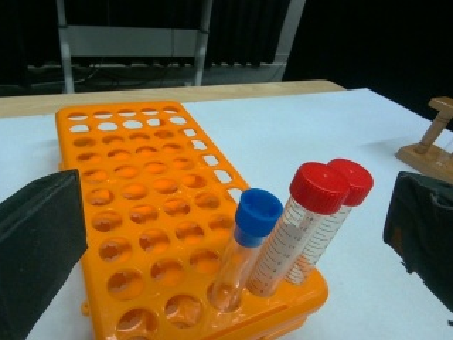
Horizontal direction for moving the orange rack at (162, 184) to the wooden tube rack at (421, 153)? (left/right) right
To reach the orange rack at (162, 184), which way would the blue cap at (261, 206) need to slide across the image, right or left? left
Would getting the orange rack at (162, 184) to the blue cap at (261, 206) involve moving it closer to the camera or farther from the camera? closer
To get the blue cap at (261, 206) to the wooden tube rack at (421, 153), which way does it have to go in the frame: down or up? up
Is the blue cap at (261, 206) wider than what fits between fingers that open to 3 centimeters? Nope.
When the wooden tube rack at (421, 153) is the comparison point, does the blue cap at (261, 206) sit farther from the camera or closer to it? closer
